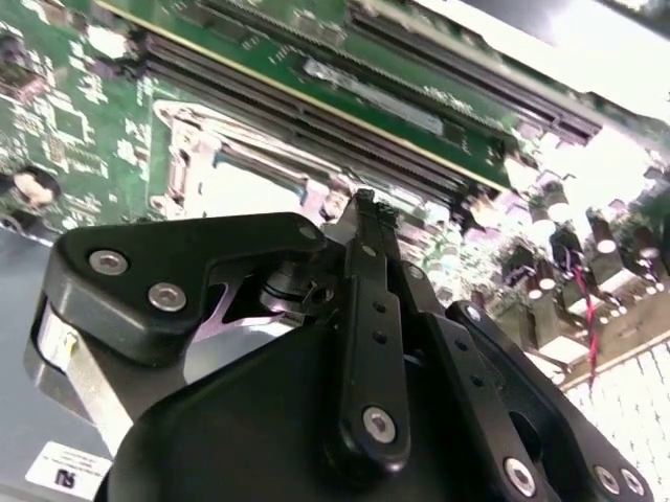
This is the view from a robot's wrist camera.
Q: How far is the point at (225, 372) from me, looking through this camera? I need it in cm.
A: 6.8 centimeters, roughly.
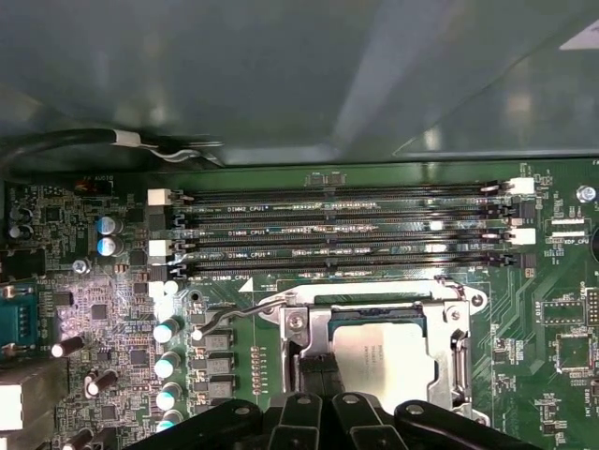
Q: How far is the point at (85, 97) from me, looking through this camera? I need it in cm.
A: 8.8 centimeters, roughly.
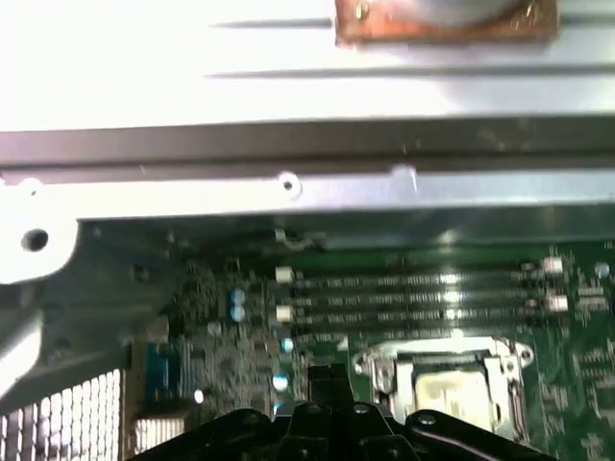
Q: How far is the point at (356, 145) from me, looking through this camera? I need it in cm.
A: 7.5 centimeters, roughly.
